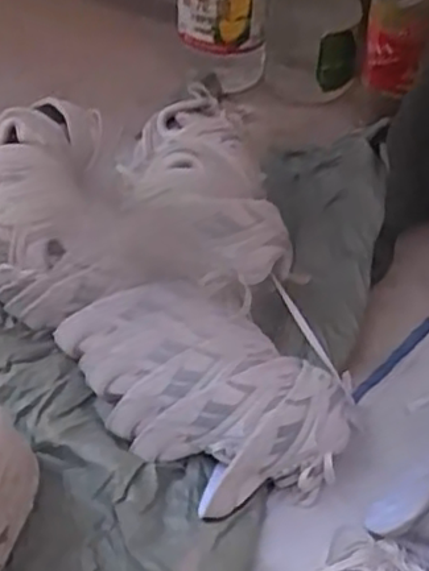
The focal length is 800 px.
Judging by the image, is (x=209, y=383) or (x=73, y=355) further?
(x=73, y=355)

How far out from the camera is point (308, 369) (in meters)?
0.882

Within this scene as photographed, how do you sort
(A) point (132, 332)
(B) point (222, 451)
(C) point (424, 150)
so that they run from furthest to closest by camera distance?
(C) point (424, 150)
(A) point (132, 332)
(B) point (222, 451)

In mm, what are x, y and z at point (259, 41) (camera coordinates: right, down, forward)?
(78, -428, 1522)

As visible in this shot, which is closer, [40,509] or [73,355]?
[40,509]

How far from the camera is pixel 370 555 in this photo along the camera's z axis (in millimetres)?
788

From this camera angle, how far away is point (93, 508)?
2.880ft

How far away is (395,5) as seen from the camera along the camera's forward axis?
1310 mm

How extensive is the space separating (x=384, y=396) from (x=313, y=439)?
181mm

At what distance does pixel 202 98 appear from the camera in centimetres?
107.1

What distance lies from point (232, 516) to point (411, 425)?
22.1 cm

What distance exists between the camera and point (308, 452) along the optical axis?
851 mm

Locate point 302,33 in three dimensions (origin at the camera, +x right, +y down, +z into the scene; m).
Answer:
(0.156, -0.444, 1.538)

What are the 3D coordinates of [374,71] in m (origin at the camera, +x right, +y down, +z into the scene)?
(0.262, -0.346, 1.412)

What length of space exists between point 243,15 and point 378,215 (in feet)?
1.713

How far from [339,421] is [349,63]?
0.815 m

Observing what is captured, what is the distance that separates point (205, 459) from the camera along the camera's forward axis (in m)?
0.911

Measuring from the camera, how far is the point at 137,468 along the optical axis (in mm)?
876

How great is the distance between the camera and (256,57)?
1552 mm

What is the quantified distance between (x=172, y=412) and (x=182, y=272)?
175 mm

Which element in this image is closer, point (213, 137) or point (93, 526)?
point (93, 526)

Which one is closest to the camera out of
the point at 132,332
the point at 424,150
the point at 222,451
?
the point at 222,451

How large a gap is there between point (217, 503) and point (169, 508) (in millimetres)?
67
